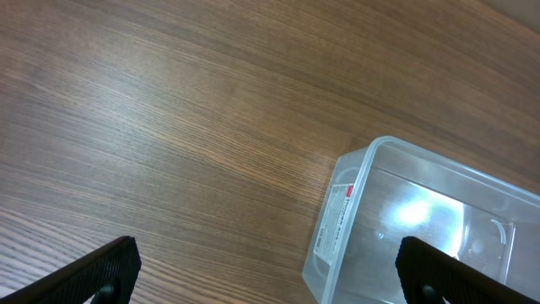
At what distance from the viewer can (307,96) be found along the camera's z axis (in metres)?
0.35

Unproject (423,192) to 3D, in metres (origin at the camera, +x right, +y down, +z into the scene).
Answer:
(0.210, 0.053, 0.372)

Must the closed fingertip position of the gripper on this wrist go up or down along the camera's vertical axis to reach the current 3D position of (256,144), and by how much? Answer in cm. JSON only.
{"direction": "up", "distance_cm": 4.4}

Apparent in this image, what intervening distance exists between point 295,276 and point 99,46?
35.5 cm

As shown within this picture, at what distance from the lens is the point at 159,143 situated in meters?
0.31

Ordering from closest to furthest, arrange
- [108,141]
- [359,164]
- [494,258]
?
[359,164], [108,141], [494,258]

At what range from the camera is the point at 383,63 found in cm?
37.8

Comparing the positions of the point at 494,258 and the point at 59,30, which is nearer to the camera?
the point at 59,30

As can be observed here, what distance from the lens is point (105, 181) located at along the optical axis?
0.30 meters

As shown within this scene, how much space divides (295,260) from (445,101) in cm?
30.6

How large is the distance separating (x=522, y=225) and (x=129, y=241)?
1.718 feet

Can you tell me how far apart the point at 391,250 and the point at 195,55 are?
0.35 metres

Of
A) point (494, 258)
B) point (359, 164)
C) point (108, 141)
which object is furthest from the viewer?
point (494, 258)

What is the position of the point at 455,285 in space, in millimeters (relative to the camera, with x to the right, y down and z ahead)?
(46, 33, 68)

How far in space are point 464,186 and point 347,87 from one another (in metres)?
0.19

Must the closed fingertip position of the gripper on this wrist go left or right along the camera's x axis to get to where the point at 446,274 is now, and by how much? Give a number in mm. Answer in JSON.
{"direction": "right", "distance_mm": 47}

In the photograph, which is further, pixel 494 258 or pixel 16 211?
pixel 494 258

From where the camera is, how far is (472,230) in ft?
1.25

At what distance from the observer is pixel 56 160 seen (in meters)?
0.29

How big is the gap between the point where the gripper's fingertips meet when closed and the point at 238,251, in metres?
0.24

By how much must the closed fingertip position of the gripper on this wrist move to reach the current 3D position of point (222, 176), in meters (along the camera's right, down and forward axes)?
(-0.056, -0.007, 0.228)

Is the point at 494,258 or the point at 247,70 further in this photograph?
the point at 494,258

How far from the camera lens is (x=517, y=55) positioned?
0.42 meters

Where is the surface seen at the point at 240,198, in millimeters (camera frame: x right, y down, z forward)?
(-36, 53, 325)

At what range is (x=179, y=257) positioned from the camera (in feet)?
1.01

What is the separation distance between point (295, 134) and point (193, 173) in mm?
132

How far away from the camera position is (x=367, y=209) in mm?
353
